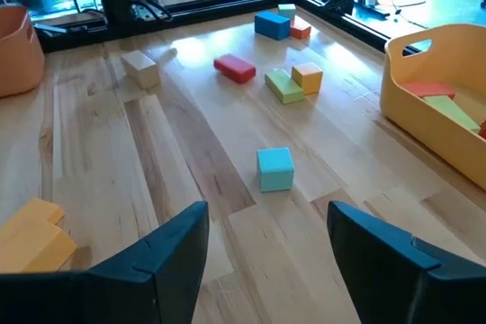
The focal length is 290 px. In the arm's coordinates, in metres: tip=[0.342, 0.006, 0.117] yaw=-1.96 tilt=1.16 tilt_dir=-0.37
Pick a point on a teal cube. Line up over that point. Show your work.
Teal cube: at (274, 168)
Going straight down, the gripper lands: below the picture
Offset right in the picture ~ 0.012 m
Offset up in the picture ~ 0.116 m
Picture right, in the arm's axes = (cos(yaw), sin(yaw)) = (cos(-1.96), sin(-1.96)) = (-0.379, -0.925)
Picture up, in the arm's axes = (-sin(yaw), cos(yaw)) = (0.925, -0.379)
Move = offset right * picture right + offset up * picture up = 0.012 * (-0.379, -0.925) + 0.116 * (0.925, -0.379) = (0.103, -0.055) m
Target = tip + move = (0.342, 0.006) + (0.103, -0.055) = (0.445, -0.049) m
Length of the move = sqrt(0.103**2 + (-0.055)**2) = 0.117 m
Lined up to begin with (within 0.02 m)? 0.117 >= 0.02, so no
